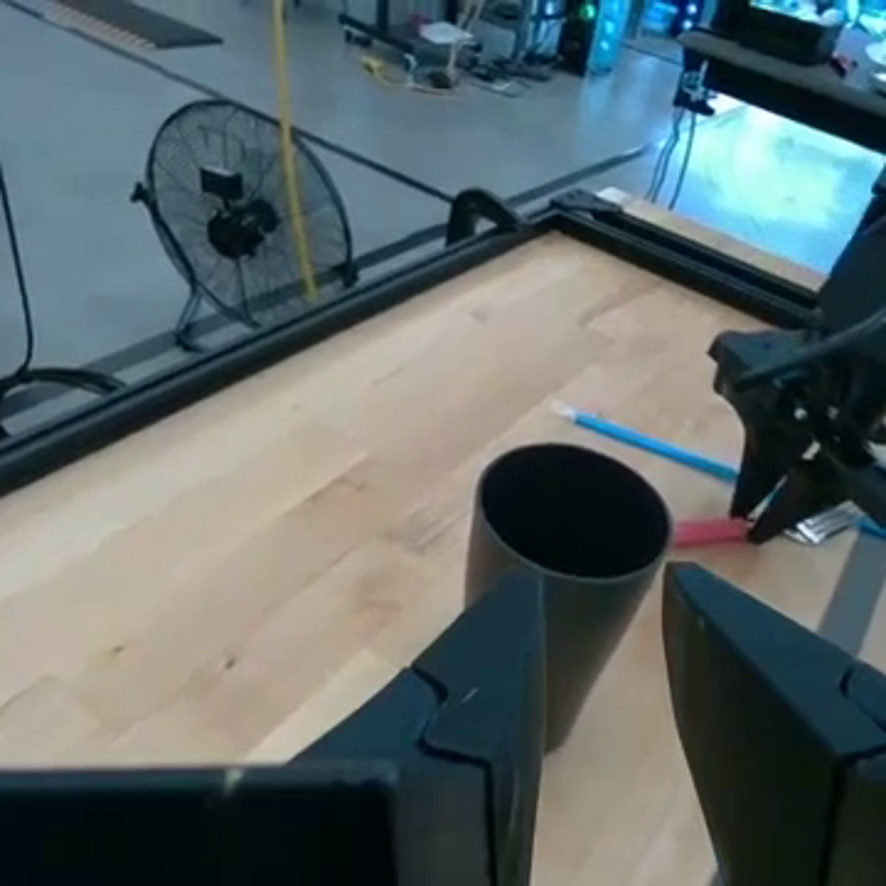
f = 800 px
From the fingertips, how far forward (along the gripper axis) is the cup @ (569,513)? 22.1 centimeters.
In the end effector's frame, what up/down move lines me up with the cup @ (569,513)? Down: 8.9 centimeters.
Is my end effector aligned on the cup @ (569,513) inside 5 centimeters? No.
